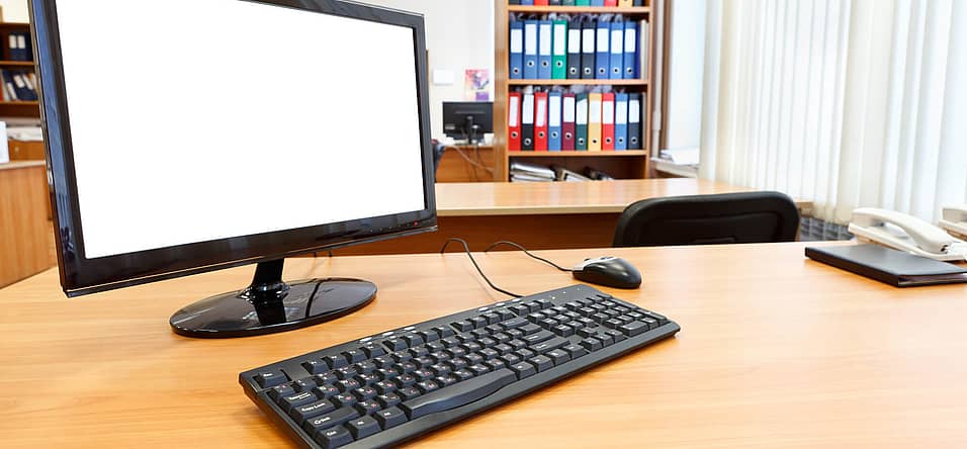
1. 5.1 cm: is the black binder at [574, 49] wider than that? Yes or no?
Yes.
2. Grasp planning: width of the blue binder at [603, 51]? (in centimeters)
8.2
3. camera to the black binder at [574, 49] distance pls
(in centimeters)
455.9
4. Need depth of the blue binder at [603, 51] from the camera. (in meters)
4.581
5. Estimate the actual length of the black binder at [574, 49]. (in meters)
0.325
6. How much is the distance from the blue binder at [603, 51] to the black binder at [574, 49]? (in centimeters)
16.2
